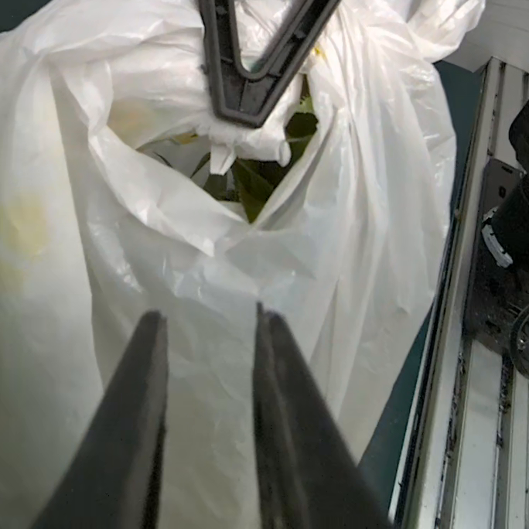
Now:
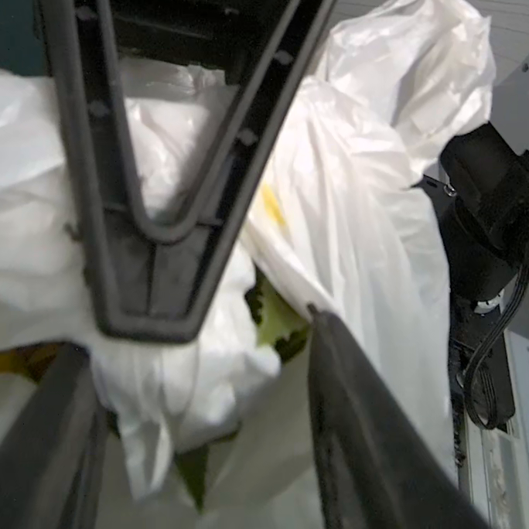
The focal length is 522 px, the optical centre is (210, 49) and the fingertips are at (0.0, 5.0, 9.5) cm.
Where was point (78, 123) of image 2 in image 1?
[210, 16]
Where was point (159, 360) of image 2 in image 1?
[243, 133]
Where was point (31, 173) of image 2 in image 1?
[187, 30]
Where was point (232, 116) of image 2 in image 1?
[292, 23]
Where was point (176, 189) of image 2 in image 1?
[260, 54]
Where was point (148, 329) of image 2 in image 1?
[239, 117]
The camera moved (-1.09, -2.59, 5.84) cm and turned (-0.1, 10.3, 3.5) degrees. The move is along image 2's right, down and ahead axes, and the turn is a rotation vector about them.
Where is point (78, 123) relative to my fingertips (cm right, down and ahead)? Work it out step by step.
In image 1: (210, 16)
Lens distortion: small, but non-square pixels can throw off triangulation
Depth ≈ 9.1 cm
Right of the camera = (x - centre x) * depth / focal length = (78 - 210) * 9.1 / 522 = -2.3 cm
Down from the camera = (y - centre y) * depth / focal length = (123 - 49) * 9.1 / 522 = 1.3 cm
From the fingertips = (right, down, depth) - fingertips = (-2.3, 1.3, 9.1) - (0.0, 5.0, 9.5) = (-2.3, -3.7, -0.4) cm
Would closing now pinch that exact spot? no
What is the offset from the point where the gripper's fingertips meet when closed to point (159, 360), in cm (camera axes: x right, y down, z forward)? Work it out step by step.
In image 1: (243, 133)
Lens distortion: small
Without the rotation = (243, 133) rotated by (0.1, -10.3, -3.5) degrees = (154, 133)
Shift in y = 133 - 360 = -227 px
Pixels from centre = 133 - 49 = 84 px
Depth = (focal length * move down - pixels from centre * move ahead) / shift = (522 * (-2.59) - 84 * 5.84) / (-227) = (-1351.98 - 490.56) / (-227) = -1842.54 / (-227) = 8.1 cm
Right of the camera ≈ -0.8 cm
Down from the camera ≈ 4.5 cm
From the fingertips = (right, down, depth) - fingertips = (-0.8, 4.5, 8.1) - (0.0, 5.0, 9.5) = (-0.8, -0.5, -1.4) cm
Would closing now pinch that exact spot? maybe
